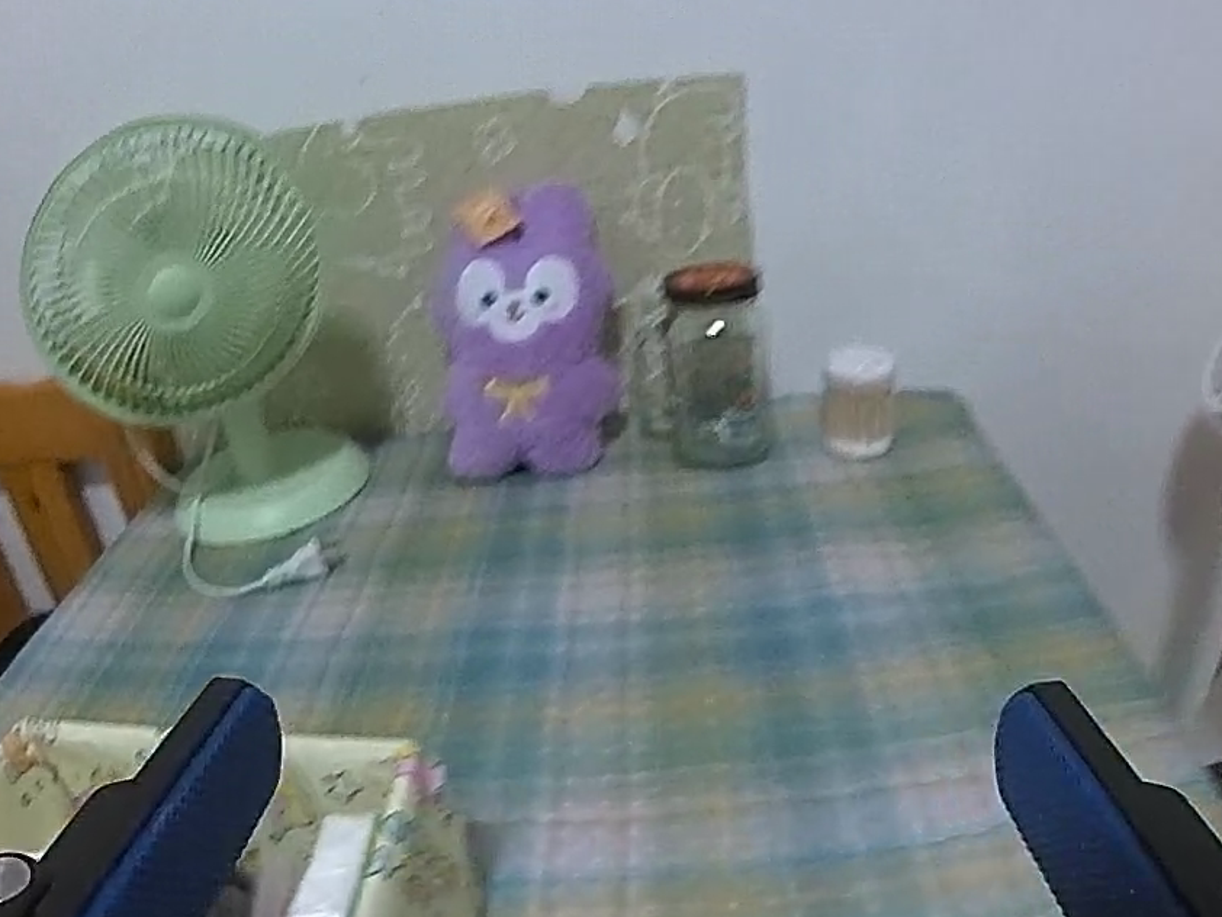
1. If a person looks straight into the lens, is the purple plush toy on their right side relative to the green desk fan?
no
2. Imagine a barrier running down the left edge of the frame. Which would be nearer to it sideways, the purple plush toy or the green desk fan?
the green desk fan
